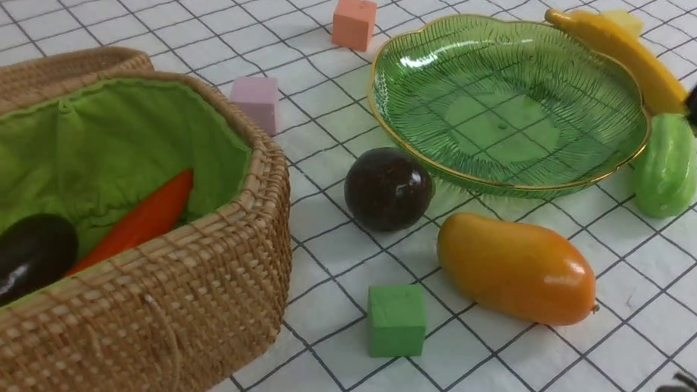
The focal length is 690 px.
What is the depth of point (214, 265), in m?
0.35
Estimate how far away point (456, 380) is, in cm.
45.5
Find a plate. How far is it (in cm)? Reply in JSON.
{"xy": [511, 107], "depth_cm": 67.8}
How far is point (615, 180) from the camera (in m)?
0.61
